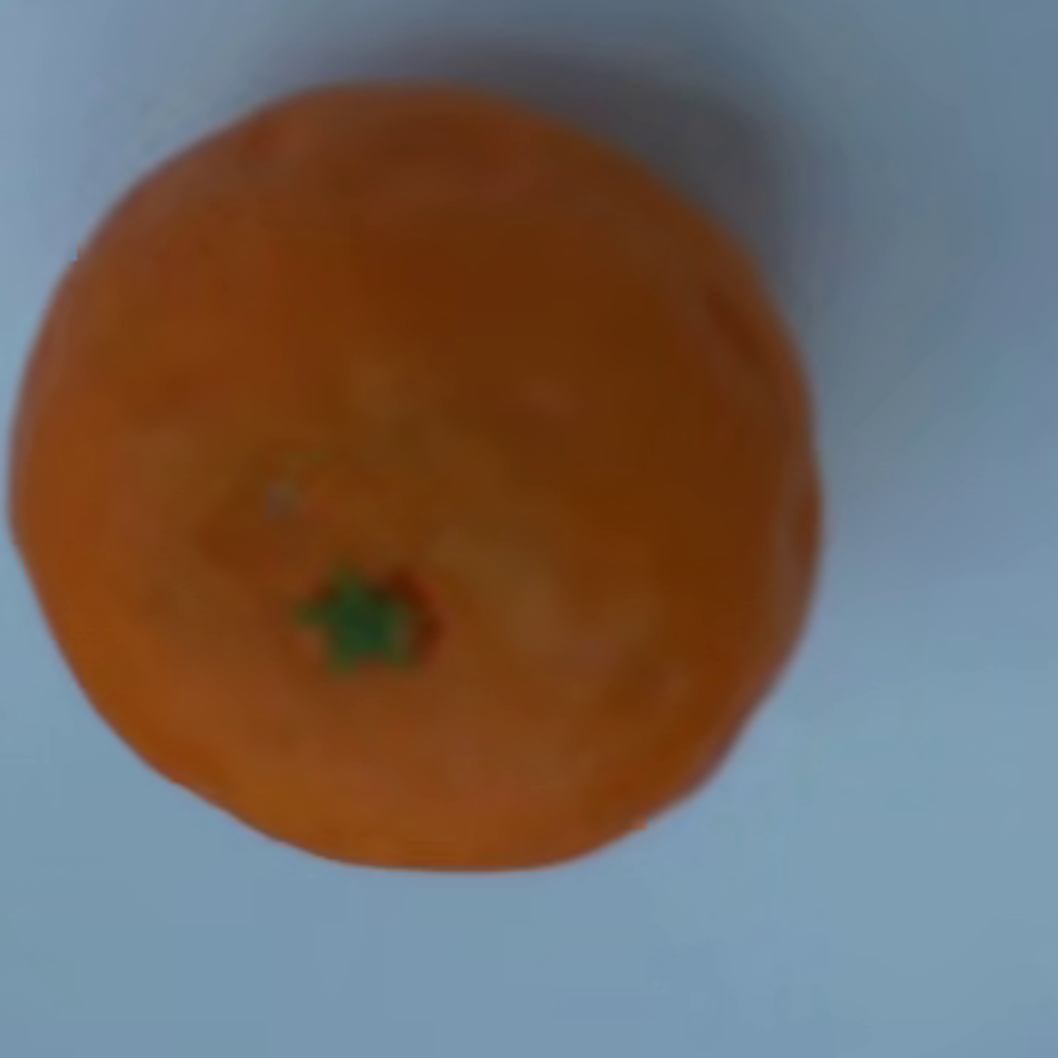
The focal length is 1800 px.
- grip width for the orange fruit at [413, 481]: 7 cm
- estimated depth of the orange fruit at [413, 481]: 15 cm
